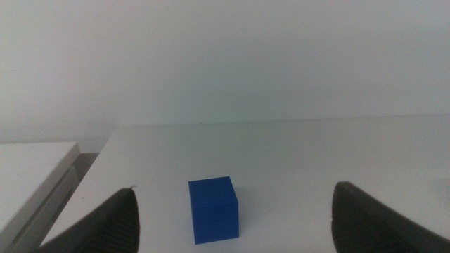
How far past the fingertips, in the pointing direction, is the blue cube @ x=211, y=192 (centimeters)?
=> 19.8 cm
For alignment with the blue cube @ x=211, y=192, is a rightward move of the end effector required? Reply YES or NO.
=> NO
